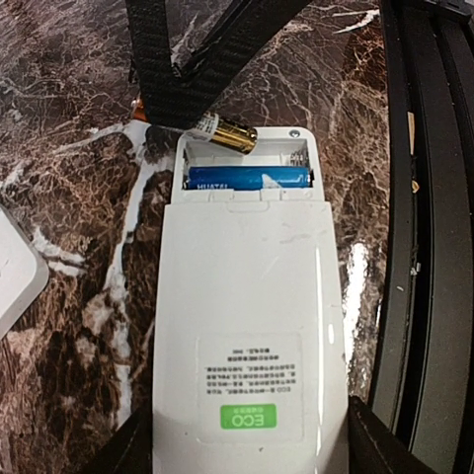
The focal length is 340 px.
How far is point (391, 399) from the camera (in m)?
0.10
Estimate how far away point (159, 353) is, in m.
0.09
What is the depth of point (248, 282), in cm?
9.7
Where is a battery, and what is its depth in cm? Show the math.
Position in the image: (238, 178)
Edge pixels: (188, 178), (310, 178)
Apparent size = 310 - 188 = 122 px
Physical size ≈ 4.3 cm
Distance = focal length × physical size / apparent size = 340 × 4.3 / 122 = 12.0 cm
